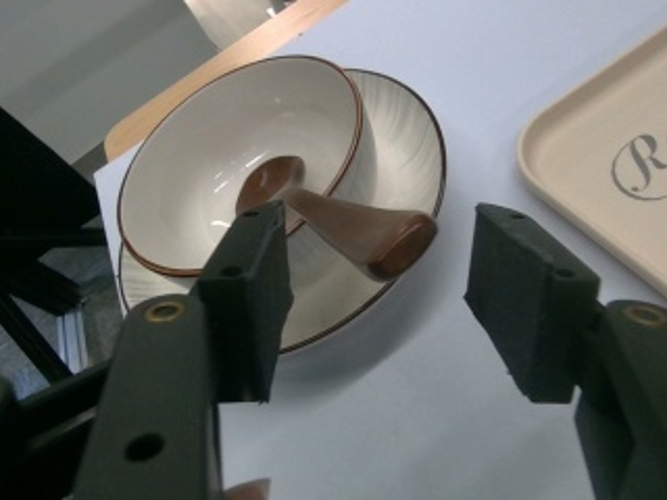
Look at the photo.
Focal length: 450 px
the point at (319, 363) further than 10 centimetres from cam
yes
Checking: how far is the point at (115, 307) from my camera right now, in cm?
120.6 centimetres
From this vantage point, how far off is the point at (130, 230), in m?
0.190 metres
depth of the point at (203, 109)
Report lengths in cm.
22.7 centimetres
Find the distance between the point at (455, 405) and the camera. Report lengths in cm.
17.3 centimetres
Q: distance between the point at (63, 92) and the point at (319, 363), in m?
1.600 metres
